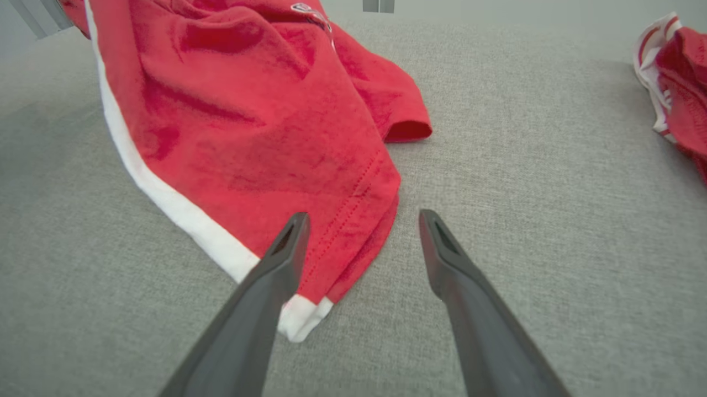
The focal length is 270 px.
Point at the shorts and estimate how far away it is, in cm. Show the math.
Pixel: (248, 111)
Edges: (152, 199), (333, 22)
Apparent size = √((333 − 152)² + (199 − 22)²) = 253 px
Actual size ≈ 14.4 cm
Distance = focal length × actual size / apparent size = 270 × 14.4 / 253 = 15.4 cm
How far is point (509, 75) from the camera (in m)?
0.221
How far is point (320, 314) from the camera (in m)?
0.119
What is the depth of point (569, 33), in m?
0.288
